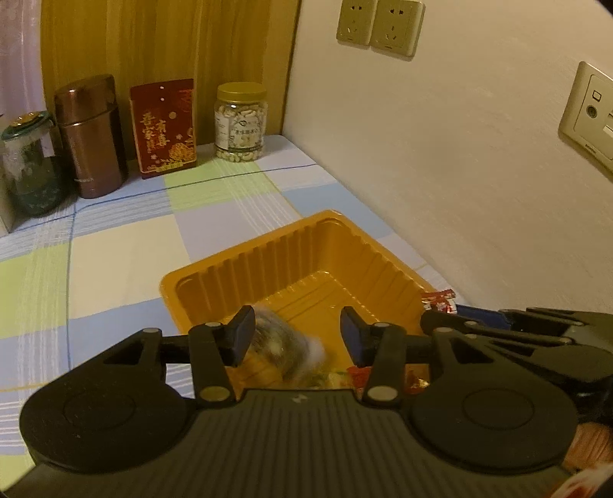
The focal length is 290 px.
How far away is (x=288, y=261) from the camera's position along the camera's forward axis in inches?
12.00

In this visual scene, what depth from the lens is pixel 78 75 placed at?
1.054 feet

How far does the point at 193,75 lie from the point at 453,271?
1.814 feet

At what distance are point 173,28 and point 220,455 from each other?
0.571 metres

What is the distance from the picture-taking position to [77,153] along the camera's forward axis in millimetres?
340

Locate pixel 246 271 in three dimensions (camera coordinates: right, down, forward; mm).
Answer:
(-50, 28, 274)

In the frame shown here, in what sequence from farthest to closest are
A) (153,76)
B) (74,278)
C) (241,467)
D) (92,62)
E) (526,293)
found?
(153,76) > (92,62) > (74,278) > (526,293) > (241,467)

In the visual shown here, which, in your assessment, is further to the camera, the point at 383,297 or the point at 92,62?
the point at 92,62

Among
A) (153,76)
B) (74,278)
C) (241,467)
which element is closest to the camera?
(241,467)

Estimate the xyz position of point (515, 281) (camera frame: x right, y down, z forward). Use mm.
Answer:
(260, 47, 268)

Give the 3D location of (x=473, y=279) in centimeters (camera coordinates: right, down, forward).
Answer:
(23.0, 4.8, 32.4)

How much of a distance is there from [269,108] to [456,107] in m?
0.420

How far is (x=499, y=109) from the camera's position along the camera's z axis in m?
0.233

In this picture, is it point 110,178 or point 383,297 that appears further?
point 110,178

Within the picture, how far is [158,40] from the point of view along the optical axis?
0.369 m

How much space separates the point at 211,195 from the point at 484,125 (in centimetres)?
39.7

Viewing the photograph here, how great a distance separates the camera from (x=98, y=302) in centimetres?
26.4

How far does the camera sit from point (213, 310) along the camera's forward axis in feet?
0.869

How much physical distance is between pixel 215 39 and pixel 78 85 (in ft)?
0.865

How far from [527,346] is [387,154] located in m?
0.357

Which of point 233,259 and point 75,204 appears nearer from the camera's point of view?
point 233,259

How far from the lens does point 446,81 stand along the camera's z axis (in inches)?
10.95

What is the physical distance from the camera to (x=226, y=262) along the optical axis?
255 mm
